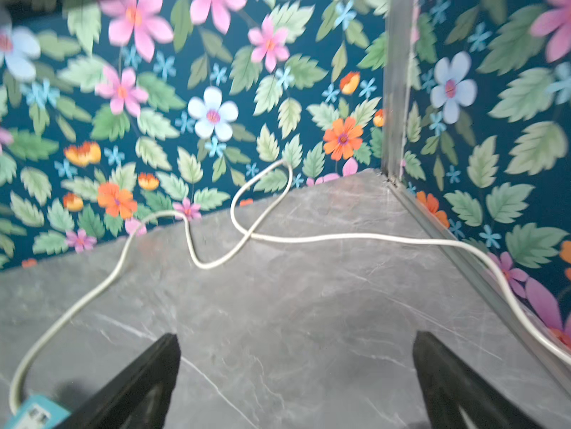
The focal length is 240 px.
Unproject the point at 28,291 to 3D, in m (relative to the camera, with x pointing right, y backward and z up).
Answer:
(-0.482, -0.463, -0.134)

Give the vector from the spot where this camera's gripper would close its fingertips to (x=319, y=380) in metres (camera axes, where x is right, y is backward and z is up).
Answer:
(0.034, -0.163, -0.116)

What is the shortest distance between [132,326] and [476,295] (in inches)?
18.26

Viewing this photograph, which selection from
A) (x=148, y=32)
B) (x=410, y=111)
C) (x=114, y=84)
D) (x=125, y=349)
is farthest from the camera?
(x=410, y=111)

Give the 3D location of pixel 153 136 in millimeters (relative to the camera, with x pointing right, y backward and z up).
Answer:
(-241, -440, 134)

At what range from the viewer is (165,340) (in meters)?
0.089

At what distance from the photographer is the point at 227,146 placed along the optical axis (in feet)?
1.530

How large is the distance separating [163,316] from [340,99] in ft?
1.477

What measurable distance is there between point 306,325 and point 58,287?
0.467m

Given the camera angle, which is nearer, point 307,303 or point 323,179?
point 307,303

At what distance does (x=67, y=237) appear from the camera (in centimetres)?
53.3

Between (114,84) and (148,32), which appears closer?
(148,32)

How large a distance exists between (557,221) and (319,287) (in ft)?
0.925

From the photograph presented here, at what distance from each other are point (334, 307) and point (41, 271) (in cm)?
58.7

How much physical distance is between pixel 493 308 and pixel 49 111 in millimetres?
693

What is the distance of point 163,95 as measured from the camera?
40.7cm

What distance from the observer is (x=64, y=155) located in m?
0.441

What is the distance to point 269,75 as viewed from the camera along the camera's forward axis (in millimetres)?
409

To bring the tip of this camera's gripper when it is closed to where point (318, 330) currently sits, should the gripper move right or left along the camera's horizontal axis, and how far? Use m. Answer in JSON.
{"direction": "right", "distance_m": 0.038}

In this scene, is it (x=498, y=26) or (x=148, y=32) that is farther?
(x=148, y=32)

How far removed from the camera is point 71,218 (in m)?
0.509

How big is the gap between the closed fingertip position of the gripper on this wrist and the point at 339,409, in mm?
198

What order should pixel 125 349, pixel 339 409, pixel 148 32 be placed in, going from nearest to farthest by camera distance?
pixel 339 409 → pixel 125 349 → pixel 148 32

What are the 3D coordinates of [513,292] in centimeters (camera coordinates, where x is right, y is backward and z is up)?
(29.8, -30.9, -9.6)

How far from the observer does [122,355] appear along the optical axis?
327mm

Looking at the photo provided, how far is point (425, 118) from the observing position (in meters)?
0.425

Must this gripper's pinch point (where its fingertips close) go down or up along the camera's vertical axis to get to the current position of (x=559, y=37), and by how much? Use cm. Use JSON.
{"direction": "up", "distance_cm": 20.8}
